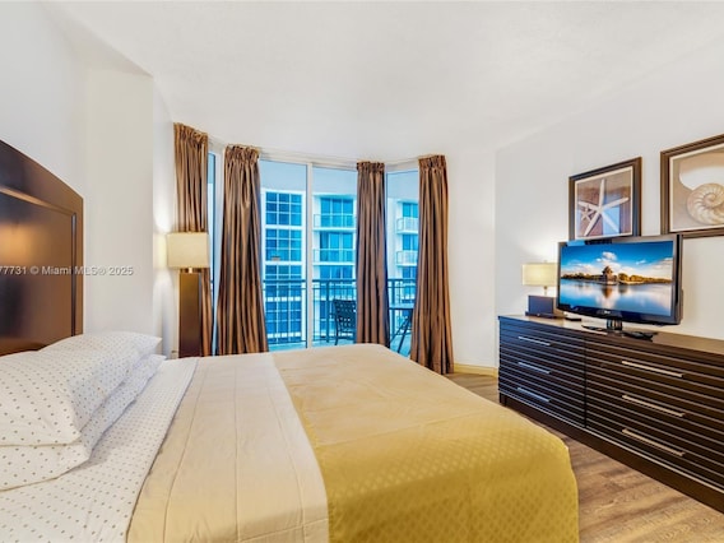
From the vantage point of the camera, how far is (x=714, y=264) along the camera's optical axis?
2.15 metres

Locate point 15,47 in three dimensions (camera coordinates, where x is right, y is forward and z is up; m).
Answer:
(-1.47, 1.65, 0.95)

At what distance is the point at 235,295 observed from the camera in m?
3.97

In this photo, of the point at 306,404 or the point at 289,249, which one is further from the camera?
the point at 289,249

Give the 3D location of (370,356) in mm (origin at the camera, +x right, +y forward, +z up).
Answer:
(56, 2297, -526)

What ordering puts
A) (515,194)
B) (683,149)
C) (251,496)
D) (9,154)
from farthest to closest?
(515,194), (683,149), (9,154), (251,496)

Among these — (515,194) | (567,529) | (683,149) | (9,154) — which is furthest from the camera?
(515,194)

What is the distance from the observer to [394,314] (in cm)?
506

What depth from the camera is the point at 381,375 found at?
189 centimetres

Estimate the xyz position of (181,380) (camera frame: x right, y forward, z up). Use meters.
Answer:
(-0.89, 1.88, -0.54)

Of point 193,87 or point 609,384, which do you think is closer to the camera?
point 609,384

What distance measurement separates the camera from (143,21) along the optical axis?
6.75 feet

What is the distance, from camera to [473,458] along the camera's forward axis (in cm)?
116

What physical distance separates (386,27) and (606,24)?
3.99 feet

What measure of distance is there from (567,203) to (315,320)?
339 cm

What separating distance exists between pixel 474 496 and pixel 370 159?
4.00 meters

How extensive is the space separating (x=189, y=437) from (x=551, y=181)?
350 centimetres

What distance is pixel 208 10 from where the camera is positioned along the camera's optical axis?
1.97m

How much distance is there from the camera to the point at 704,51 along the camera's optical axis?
2.18 m

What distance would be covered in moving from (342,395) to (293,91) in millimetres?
2300

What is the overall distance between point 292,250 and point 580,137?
324 centimetres

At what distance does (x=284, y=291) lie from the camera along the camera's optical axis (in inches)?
186

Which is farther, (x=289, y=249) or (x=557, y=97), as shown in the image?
(x=289, y=249)
